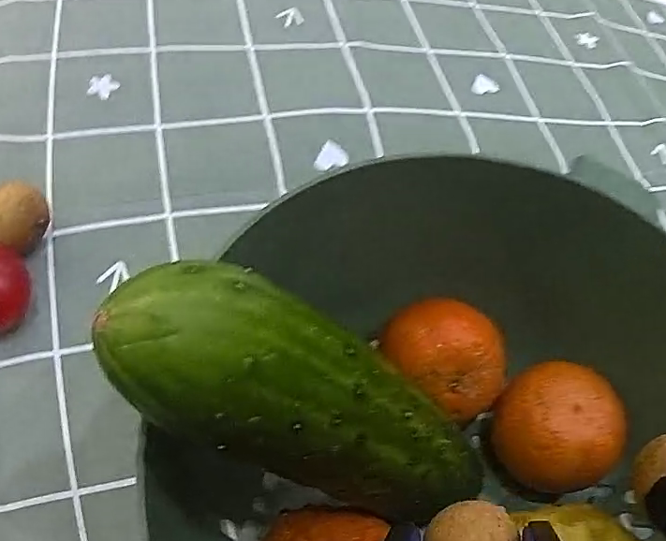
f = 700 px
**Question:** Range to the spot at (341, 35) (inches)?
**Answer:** approx. 13.8 inches

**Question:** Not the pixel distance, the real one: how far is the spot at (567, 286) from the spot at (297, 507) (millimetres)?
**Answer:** approx. 117 millimetres

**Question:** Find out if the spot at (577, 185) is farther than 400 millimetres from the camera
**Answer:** no

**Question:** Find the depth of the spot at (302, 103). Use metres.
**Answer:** approx. 0.314 metres

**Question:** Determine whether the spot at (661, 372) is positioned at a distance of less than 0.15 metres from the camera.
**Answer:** no

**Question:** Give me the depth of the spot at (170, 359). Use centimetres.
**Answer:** approx. 11.7 centimetres

